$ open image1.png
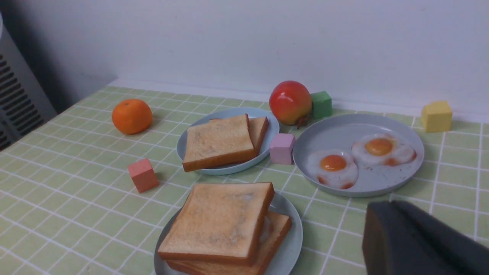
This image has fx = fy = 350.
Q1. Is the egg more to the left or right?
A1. right

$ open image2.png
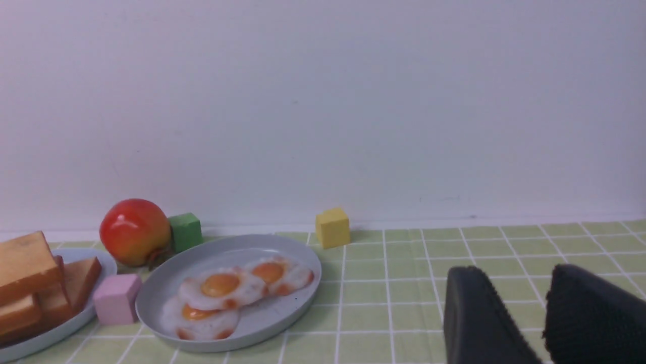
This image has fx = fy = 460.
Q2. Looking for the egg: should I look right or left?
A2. left

